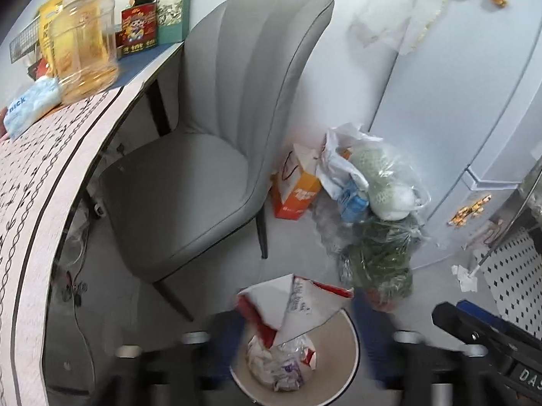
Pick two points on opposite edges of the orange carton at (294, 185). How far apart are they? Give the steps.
True span ≈ 32.8 cm
Endpoints: (275, 215), (317, 151)
Span in the image = √((317 - 275)² + (215 - 151)²) = 77 px
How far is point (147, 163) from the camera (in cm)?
53.5
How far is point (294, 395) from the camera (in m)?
0.432
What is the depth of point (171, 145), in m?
0.591
